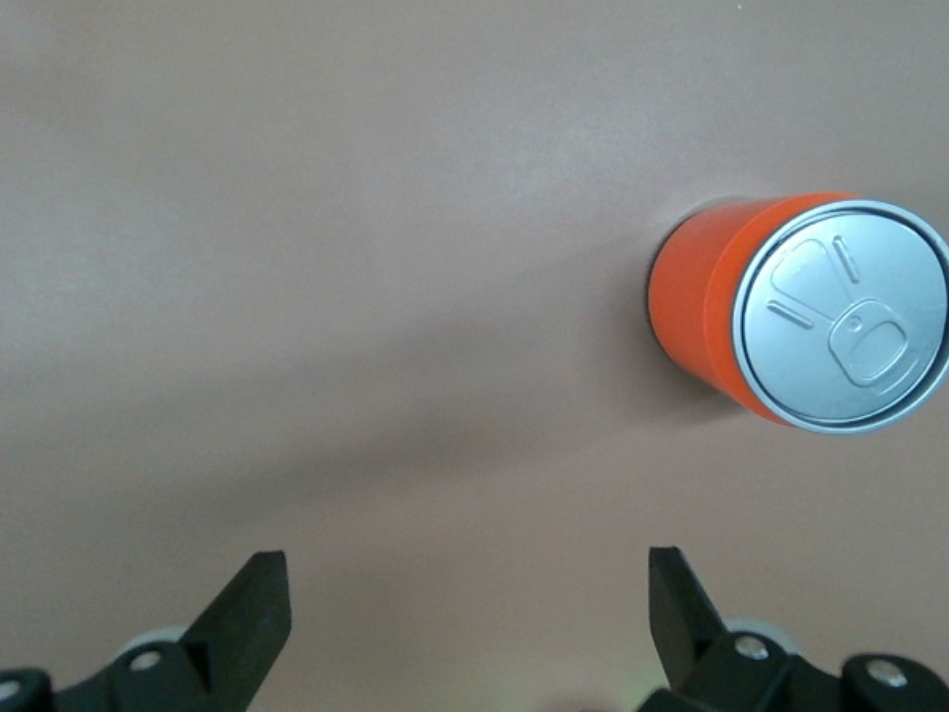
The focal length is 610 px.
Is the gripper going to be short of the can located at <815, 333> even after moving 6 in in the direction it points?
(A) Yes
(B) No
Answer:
(A)
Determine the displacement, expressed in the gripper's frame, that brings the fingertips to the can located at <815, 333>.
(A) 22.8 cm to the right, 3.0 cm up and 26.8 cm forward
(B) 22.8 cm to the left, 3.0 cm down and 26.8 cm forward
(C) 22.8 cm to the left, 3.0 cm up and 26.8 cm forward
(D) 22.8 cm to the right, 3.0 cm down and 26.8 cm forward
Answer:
(A)
